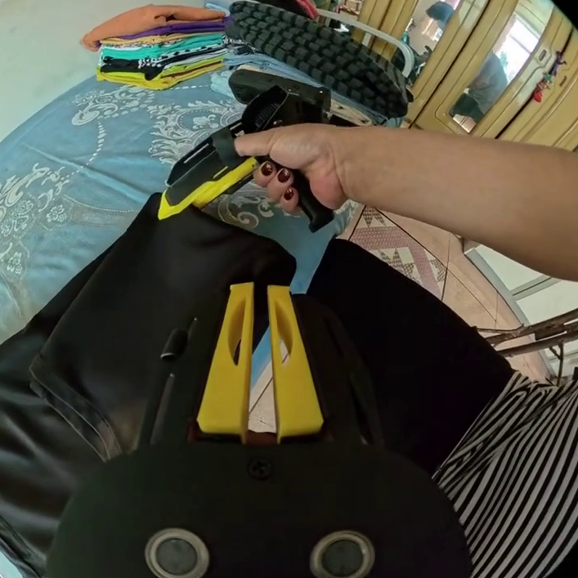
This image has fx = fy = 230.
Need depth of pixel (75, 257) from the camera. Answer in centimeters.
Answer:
24.8 cm.
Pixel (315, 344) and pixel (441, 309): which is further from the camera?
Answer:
Pixel (441, 309).
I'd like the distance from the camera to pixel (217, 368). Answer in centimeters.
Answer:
7.5 cm.
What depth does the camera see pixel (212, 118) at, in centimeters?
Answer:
39.9 cm.
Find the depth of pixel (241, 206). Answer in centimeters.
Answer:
33.9 cm.
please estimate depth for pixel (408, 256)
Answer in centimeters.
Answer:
119.7 cm.
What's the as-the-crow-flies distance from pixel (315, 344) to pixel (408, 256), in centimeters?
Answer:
130.6 cm.
